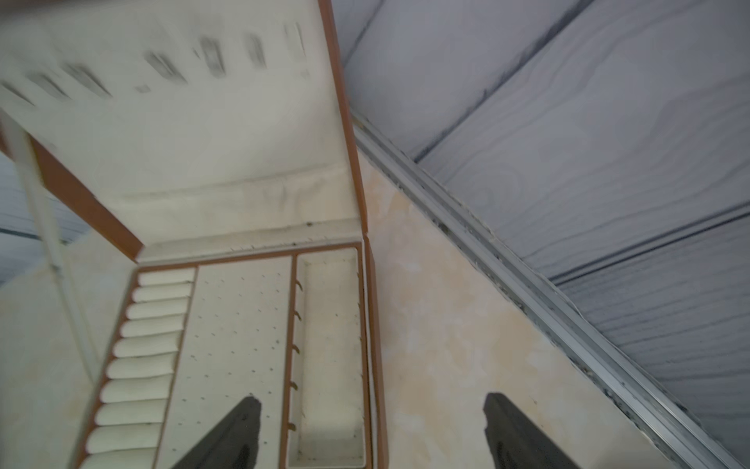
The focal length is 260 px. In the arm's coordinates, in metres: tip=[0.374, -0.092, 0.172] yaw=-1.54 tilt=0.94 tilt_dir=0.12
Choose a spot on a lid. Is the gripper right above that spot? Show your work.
Lid: at (178, 100)
Where the gripper would land: (395, 396)
Offset right in the picture ~ -0.118 m
Offset up in the picture ~ 0.151 m
Picture right, in the arm's axes = (cos(yaw), sin(yaw)) = (cos(-1.54), sin(-1.54)) = (0.031, -1.000)
Picture up, in the arm's axes = (-sin(yaw), cos(yaw)) = (1.000, 0.031)
Move = offset right * picture right + offset up * picture up = -0.118 * (0.031, -1.000) + 0.151 * (1.000, 0.031) = (0.147, 0.123) m
Target = tip + move = (0.374, -0.092) + (0.147, 0.123) = (0.521, 0.031) m
Distance to move = sqrt(0.147**2 + 0.123**2) = 0.192 m
Lined up (within 0.02 m)? 0.192 >= 0.02, so no
